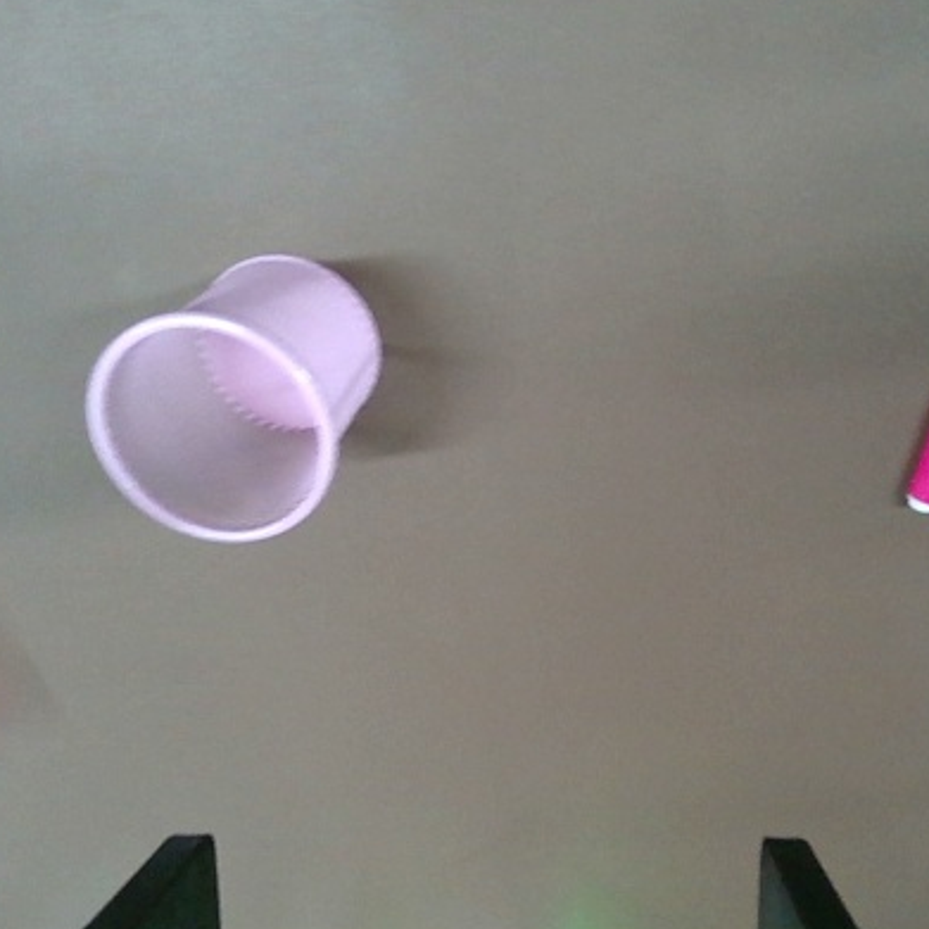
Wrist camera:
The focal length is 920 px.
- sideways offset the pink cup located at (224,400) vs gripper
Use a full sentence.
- Lining my fingers up with the pink cup located at (224,400) takes a sideways move of 139 millimetres left.
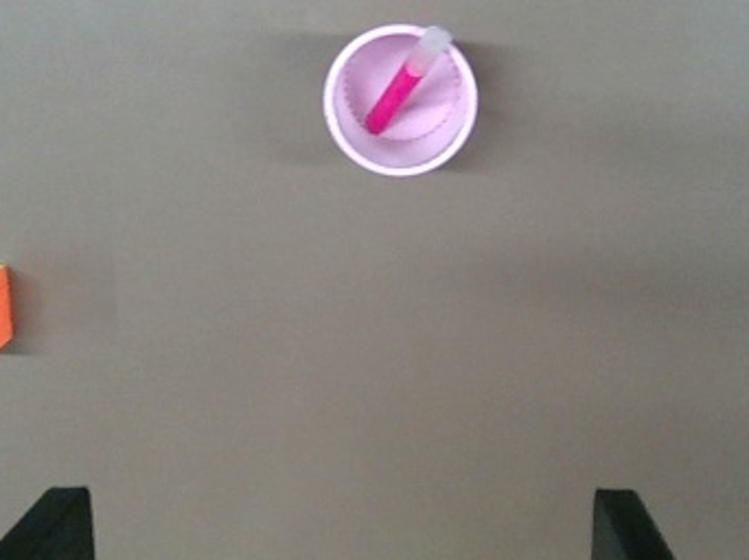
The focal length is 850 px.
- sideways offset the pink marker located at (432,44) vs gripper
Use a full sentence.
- Lining my fingers up with the pink marker located at (432,44) takes a sideways move of 30 millimetres right.
